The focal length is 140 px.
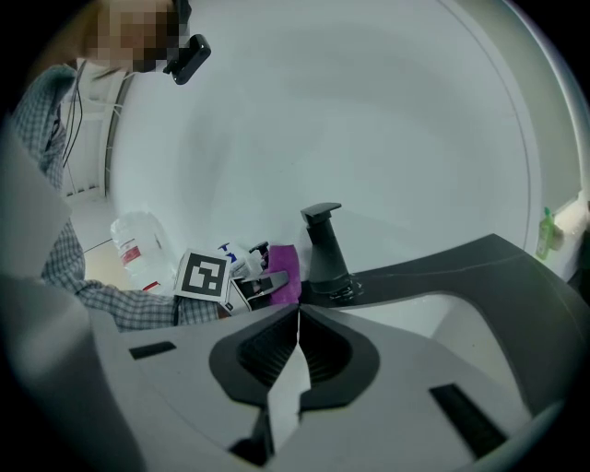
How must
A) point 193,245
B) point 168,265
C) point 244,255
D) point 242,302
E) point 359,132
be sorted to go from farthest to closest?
point 168,265, point 193,245, point 244,255, point 359,132, point 242,302

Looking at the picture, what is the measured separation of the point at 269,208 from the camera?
1.084 feet

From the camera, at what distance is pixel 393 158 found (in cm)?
21.0

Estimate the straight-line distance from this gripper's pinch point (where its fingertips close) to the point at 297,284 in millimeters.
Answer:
183

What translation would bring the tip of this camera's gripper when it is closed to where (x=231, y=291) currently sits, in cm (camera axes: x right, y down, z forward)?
(-7.9, 2.2, 6.3)

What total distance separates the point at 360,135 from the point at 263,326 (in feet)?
1.027

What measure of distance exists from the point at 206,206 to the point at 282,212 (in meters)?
0.268

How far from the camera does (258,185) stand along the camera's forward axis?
31.8cm

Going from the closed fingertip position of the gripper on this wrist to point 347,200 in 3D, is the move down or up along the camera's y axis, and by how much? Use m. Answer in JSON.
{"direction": "up", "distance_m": 0.124}

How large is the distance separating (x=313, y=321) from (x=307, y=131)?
31.1cm

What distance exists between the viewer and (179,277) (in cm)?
14.0

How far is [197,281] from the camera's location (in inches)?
5.85

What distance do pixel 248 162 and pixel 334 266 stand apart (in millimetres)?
306

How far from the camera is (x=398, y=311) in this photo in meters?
0.211

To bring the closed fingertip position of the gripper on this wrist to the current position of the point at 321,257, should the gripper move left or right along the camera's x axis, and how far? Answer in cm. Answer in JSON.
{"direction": "right", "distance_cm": 4.0}

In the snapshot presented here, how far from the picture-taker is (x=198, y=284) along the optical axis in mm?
148

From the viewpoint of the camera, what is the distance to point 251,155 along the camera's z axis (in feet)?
0.972

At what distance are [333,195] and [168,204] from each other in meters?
0.675

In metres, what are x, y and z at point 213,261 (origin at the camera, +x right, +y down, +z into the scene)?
(-0.111, 0.034, 0.169)

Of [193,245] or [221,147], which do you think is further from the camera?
[193,245]

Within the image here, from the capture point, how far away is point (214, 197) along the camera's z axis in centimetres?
37.5

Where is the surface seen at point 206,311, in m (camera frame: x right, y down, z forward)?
(-0.125, 0.104, 0.159)

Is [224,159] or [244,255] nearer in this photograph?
[224,159]

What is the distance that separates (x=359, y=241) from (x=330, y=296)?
0.135 meters

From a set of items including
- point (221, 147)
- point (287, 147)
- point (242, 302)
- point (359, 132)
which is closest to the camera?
point (242, 302)

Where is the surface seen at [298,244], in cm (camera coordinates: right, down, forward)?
(0.4, 2.2, 34.0)

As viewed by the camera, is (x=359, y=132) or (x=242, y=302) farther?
(x=359, y=132)
